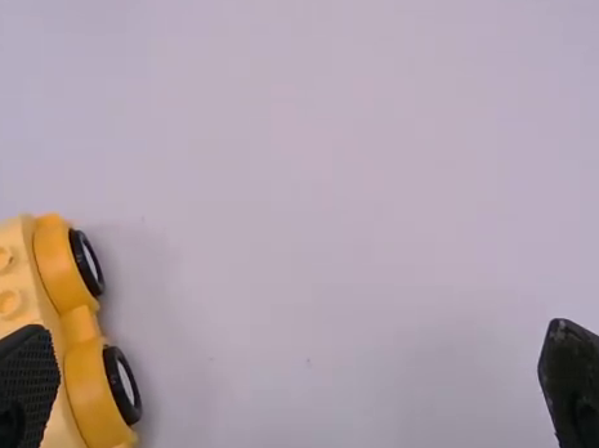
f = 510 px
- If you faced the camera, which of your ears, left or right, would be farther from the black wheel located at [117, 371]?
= left
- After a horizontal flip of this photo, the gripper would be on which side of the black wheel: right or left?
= left
